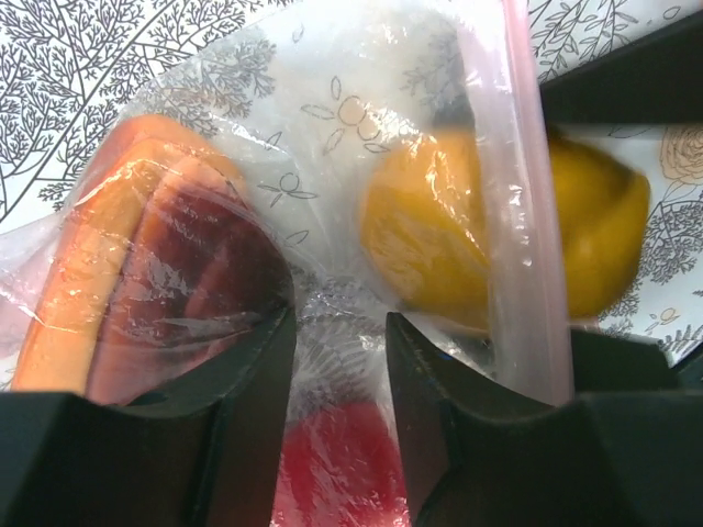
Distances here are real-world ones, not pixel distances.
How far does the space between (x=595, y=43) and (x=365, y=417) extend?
166 mm

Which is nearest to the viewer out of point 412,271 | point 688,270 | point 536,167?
point 536,167

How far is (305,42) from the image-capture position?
0.129 m

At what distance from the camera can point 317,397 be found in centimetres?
18.6

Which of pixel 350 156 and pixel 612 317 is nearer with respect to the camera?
pixel 350 156

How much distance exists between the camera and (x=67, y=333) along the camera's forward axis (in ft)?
0.416

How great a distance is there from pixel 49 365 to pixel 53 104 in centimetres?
7.6

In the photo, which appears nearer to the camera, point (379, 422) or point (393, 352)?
point (393, 352)

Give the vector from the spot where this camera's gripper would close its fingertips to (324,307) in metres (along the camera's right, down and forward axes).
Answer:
(-0.006, -0.002, 0.023)

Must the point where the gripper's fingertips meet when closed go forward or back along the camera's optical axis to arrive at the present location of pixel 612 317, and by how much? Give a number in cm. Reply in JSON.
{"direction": "forward", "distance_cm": 6.0}

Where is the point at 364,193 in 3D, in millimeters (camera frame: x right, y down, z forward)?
(7, -25, 147)

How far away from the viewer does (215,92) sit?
0.428 ft

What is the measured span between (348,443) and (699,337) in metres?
0.202

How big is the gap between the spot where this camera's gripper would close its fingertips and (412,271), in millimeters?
31

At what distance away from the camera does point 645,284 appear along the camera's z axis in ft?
0.669

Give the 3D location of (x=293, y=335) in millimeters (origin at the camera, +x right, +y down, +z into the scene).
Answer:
(-17, 24, 150)

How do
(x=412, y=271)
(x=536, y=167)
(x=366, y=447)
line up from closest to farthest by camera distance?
(x=536, y=167) < (x=412, y=271) < (x=366, y=447)

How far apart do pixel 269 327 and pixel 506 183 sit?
0.075 meters

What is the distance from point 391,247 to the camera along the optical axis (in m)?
0.138

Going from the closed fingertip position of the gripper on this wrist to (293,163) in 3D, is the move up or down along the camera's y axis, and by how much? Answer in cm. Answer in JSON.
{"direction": "up", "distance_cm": 5.3}

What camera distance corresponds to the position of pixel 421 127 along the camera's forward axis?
0.147 meters

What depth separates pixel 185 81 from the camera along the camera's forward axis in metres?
0.128

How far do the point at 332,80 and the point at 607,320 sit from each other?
174mm

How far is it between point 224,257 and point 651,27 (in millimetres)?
168

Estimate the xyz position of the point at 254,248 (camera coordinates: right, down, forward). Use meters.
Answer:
(-0.031, -0.007, 0.151)

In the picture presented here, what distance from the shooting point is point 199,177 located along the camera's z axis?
0.440 feet

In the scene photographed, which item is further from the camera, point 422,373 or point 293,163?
point 293,163
